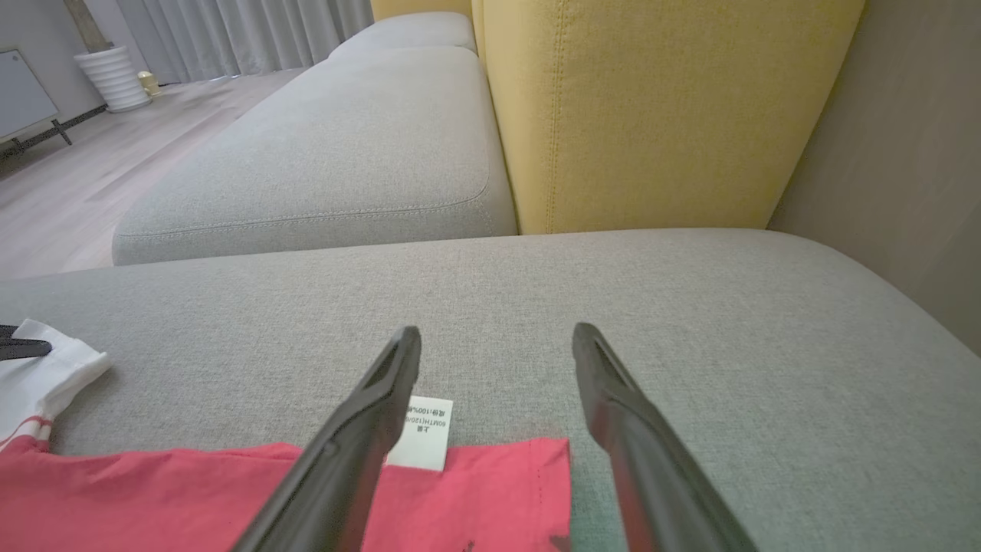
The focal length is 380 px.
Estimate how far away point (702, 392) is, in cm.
20.3
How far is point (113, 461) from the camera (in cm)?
17.0
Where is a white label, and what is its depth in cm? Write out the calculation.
Pixel: (421, 432)
Endpoints: (415, 467), (424, 397)
Size in the image = √((424 − 415)² + (467 − 397)²) = 71 px
Actual size ≈ 3.1 cm
Distance = focal length × actual size / size in the image = 380 × 3.1 / 71 = 16.6 cm
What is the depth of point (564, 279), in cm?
28.6
